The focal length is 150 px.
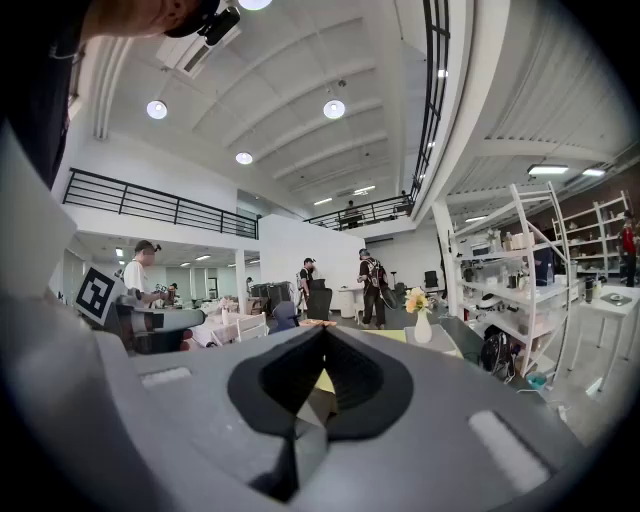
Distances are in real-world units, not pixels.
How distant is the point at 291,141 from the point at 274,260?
4.71 m

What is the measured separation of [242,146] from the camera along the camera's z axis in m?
4.87

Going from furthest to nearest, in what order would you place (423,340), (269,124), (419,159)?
(269,124) → (419,159) → (423,340)

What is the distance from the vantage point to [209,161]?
14.176ft

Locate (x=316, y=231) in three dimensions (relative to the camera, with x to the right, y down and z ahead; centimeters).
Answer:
(-19.3, -64.0, 467.6)

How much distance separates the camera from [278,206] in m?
7.48

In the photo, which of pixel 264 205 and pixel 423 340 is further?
pixel 264 205

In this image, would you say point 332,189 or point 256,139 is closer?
point 256,139

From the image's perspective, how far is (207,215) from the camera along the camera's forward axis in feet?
14.13

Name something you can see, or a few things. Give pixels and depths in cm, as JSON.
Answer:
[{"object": "flower", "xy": [418, 301], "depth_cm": 73.4}]

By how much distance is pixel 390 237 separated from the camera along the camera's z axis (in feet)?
20.07

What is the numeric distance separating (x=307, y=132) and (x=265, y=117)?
1.59m

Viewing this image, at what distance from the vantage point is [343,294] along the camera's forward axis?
380.9cm

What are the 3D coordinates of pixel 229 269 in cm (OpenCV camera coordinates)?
(-669.1, 126.1, 983.3)

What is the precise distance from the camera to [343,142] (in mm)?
5491

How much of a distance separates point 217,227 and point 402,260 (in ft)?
23.65

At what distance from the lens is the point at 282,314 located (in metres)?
2.33

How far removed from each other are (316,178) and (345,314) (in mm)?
6661
